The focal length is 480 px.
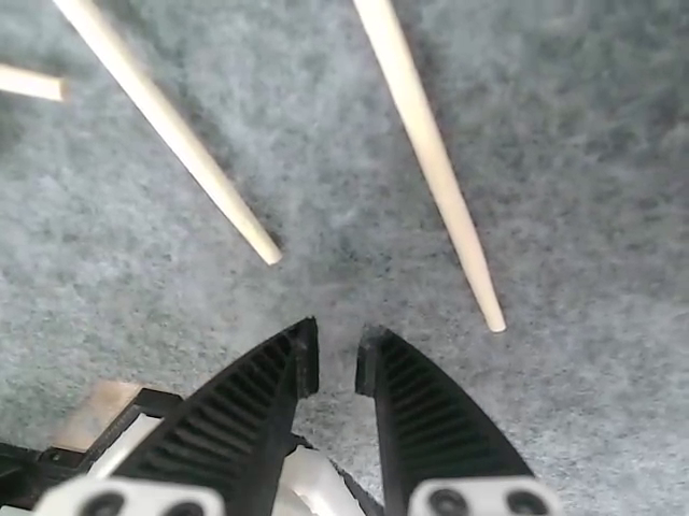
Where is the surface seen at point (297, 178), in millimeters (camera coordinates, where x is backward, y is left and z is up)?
(-109, 13, 18)

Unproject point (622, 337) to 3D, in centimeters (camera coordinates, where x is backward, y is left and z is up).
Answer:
(-12.3, -6.8, -2.0)

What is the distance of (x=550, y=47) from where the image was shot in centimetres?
8.8

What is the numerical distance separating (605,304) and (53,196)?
0.451 feet

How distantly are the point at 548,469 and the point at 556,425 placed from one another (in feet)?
0.074

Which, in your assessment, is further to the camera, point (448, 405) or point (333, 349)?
point (333, 349)

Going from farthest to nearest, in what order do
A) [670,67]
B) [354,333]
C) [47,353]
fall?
[47,353] > [354,333] > [670,67]

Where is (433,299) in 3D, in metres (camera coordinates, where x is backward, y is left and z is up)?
(-0.123, -0.020, -0.010)

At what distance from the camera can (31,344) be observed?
0.152 metres

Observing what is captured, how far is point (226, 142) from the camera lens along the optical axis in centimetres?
10.6

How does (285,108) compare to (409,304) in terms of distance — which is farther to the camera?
(409,304)

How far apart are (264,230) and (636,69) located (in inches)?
3.27

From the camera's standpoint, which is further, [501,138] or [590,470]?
[590,470]

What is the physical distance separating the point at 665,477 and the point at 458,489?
11.8 cm

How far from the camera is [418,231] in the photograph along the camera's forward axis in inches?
4.43

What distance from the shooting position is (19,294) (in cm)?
14.0

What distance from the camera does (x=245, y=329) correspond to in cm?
13.8

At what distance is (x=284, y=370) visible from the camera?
0.109m

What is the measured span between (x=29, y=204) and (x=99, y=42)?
0.052 meters

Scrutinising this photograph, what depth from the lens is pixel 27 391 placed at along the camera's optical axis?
0.549 ft

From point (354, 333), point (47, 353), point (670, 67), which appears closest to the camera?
point (670, 67)

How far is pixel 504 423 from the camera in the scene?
148 mm

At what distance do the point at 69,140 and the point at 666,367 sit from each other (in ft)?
0.516
